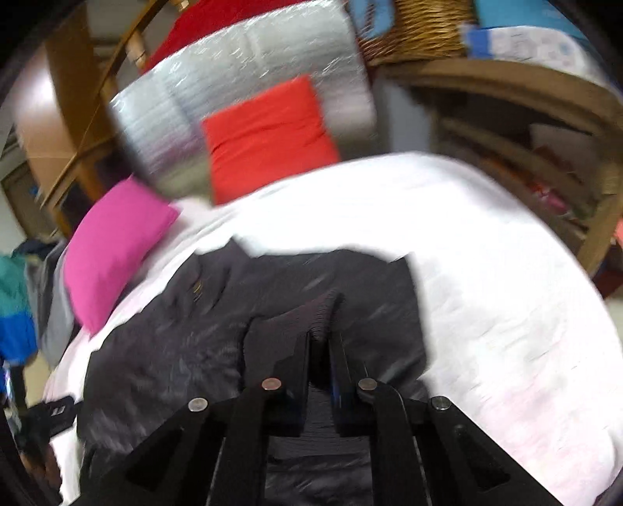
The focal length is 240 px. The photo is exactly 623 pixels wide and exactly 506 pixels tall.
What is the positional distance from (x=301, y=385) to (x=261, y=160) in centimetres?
63.2

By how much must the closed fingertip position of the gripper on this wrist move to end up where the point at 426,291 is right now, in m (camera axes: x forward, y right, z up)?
(0.095, 0.111, 0.019)

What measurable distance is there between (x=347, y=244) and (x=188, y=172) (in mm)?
827

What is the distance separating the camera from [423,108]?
67.4 cm

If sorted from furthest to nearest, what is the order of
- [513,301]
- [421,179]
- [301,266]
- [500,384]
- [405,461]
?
[421,179], [301,266], [513,301], [500,384], [405,461]

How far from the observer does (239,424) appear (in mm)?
57

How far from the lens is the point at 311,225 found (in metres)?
0.36

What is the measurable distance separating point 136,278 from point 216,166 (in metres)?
0.40

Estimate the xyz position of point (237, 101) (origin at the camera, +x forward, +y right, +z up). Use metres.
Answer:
(0.640, -0.269, 0.596)

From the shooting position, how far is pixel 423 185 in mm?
361

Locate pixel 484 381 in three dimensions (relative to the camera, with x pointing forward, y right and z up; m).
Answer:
(0.147, 0.141, -0.089)

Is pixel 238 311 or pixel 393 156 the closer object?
pixel 238 311

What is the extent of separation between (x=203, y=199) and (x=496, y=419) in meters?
0.73

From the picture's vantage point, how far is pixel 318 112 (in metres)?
0.59

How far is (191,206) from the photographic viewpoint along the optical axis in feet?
1.78

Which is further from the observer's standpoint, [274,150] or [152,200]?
[274,150]

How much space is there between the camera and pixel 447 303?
0.677 ft

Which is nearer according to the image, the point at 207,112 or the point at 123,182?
the point at 123,182

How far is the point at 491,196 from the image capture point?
295 millimetres

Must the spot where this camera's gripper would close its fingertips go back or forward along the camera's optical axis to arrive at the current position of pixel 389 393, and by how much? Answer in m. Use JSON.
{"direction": "back", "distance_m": 0.058}

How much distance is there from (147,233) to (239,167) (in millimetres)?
330

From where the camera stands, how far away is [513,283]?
0.19 meters

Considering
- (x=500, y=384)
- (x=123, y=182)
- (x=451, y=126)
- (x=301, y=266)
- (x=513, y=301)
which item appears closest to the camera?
(x=500, y=384)

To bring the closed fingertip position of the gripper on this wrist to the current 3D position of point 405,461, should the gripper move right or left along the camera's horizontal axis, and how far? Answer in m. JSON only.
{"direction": "right", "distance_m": 0.022}

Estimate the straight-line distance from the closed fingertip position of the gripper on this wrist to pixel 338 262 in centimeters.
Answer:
14.6

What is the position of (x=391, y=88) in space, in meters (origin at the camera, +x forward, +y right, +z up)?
(0.626, 0.270, 0.657)

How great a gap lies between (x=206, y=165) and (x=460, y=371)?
3.201ft
